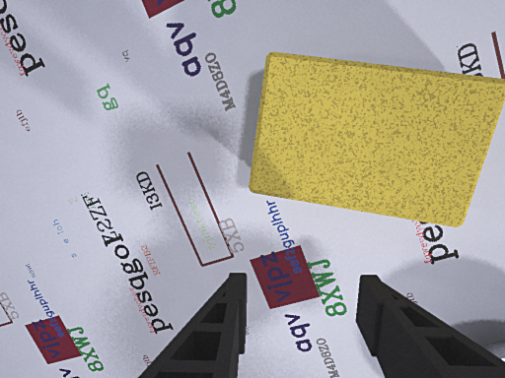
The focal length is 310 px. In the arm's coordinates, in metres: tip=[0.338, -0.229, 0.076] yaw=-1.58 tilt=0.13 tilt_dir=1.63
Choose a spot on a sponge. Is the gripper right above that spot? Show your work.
Sponge: pixel (373, 136)
Going straight down, the gripper lands at: (301, 234)
Gap right in the image ≈ 0.024 m
Gap up in the image ≈ 0.055 m
Image right, in the arm's axes = (cos(yaw), sin(yaw)) = (cos(-1.58), sin(-1.58)) = (-0.009, -1.000)
Image up, in the arm's axes = (-sin(yaw), cos(yaw)) = (1.000, -0.009)
Move = gap right · image right + gap up · image up = 0.024 · (-0.009, -1.000) + 0.055 · (1.000, -0.009) = (0.055, -0.024) m
New position = tip + move = (0.338, -0.229) + (0.055, -0.024) = (0.393, -0.253) m
Length of the move = √(0.055² + (-0.024)²) = 0.060 m
Lined up (within 0.02 m)? 0.060 ≥ 0.02, so no
